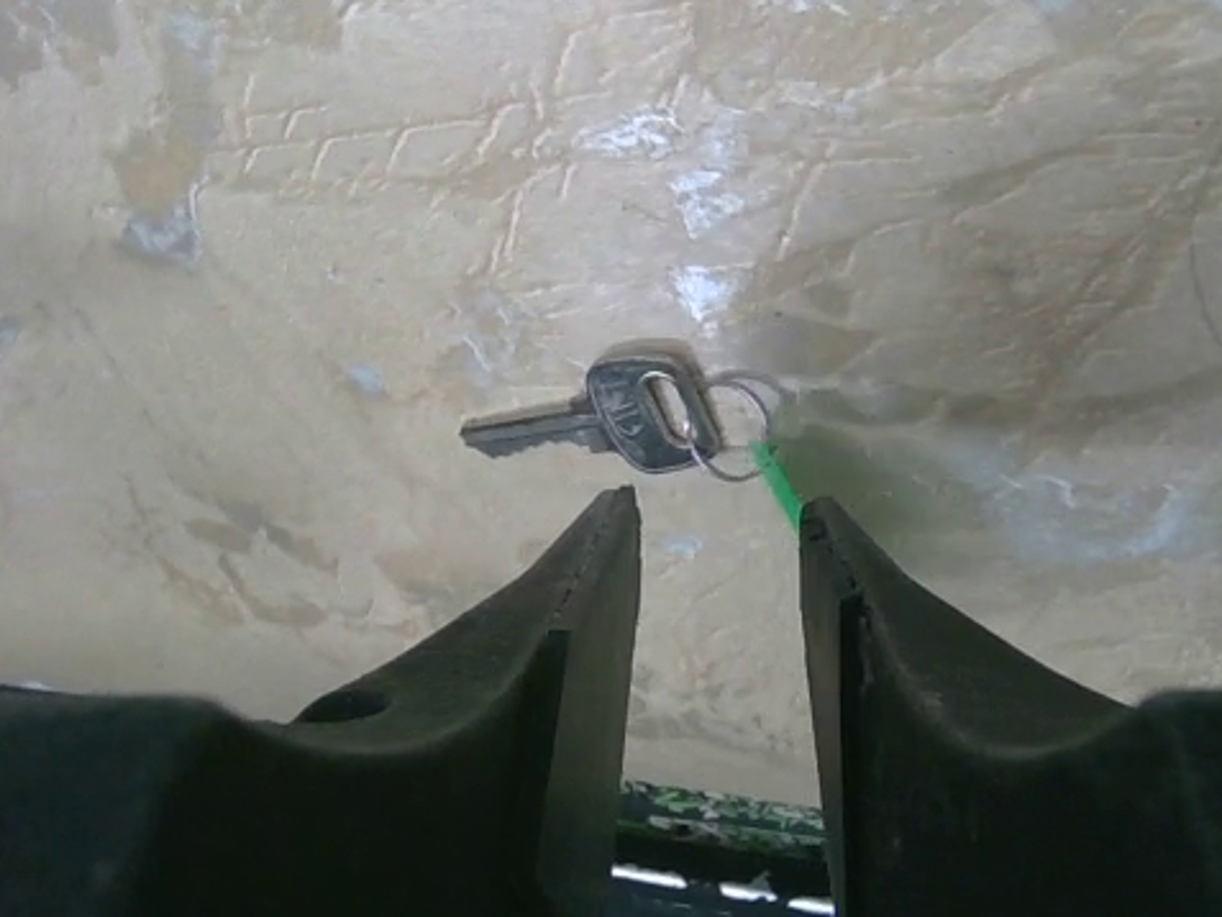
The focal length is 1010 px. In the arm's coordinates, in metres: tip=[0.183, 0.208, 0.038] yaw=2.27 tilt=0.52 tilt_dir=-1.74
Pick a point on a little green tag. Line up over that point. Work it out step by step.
Little green tag: pixel (777, 482)
Going straight down, the gripper lands at: (775, 434)
Offset right in the picture ≈ 0.000 m
Offset up in the picture ≈ -0.011 m
Picture right, in the arm's axes = (cos(yaw), sin(yaw)) = (cos(2.27), sin(2.27)) = (-0.644, 0.765)
Picture up, in the arm's axes = (-sin(yaw), cos(yaw)) = (-0.765, -0.644)
Move = offset right * picture right + offset up * picture up = 0.000 * (-0.644, 0.765) + (-0.011) * (-0.765, -0.644) = (0.008, 0.007) m
Goal = tip + move = (0.183, 0.208) + (0.008, 0.007) = (0.191, 0.215) m
Distance to move = sqrt(0.008^2 + 0.007^2) = 0.011 m
Lined up before moving (within 0.02 m)? 0.011 < 0.02, so yes
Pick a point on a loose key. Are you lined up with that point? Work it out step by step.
Loose key: pixel (593, 413)
Going straight down, the gripper lands at: (775, 434)
Offset right in the picture ≈ -0.035 m
Offset up in the picture ≈ -0.002 m
Picture right, in the arm's axes = (cos(yaw), sin(yaw)) = (cos(2.27), sin(2.27)) = (-0.644, 0.765)
Picture up, in the arm's axes = (-sin(yaw), cos(yaw)) = (-0.765, -0.644)
Move = offset right * picture right + offset up * picture up = -0.035 * (-0.644, 0.765) + (-0.002) * (-0.765, -0.644) = (0.024, -0.025) m
Goal = tip + move = (0.183, 0.208) + (0.024, -0.025) = (0.207, 0.183) m
Distance to move = sqrt(0.024^2 + (-0.025)^2) = 0.035 m
Lined up (within 0.02 m)? 0.035 >= 0.02, so no
